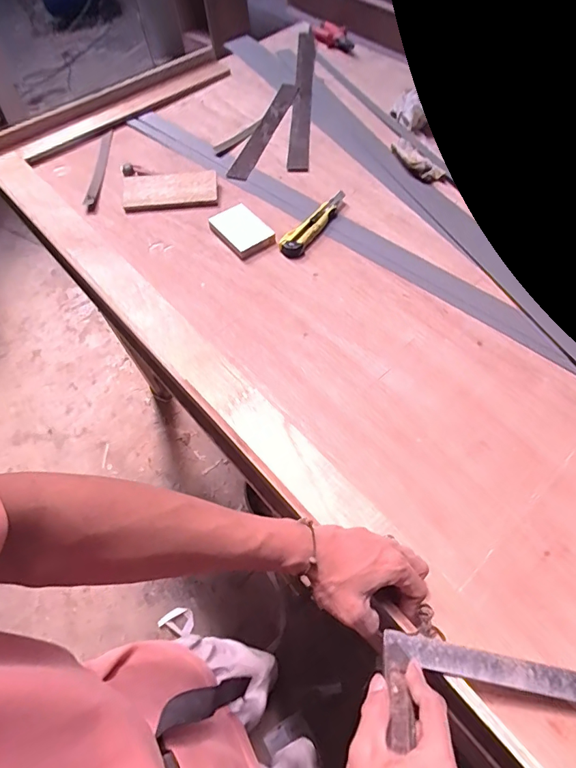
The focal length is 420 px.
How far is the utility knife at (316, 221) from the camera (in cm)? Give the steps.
Opposite edges: (280, 250), (345, 196)
Actual size across the view ≈ 15.8 cm
Size in the image = √((345 - 280)² + (250 - 196)²) = 85 px
Distance from the camera = focal length · actual size / size in the image = 420 · 15.8 / 85 = 78.1 cm
